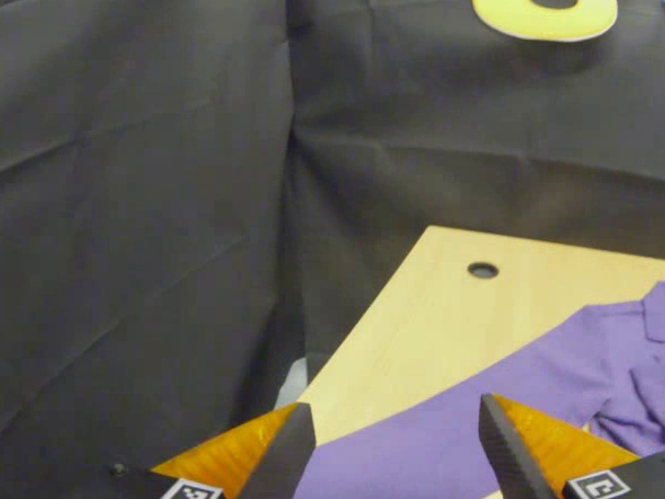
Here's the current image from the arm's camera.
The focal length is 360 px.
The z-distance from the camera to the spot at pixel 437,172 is 784 millimeters.
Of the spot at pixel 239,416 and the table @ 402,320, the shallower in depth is the table @ 402,320.
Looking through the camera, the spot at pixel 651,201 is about 489 millimeters away.
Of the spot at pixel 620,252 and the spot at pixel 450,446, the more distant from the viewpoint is the spot at pixel 620,252.
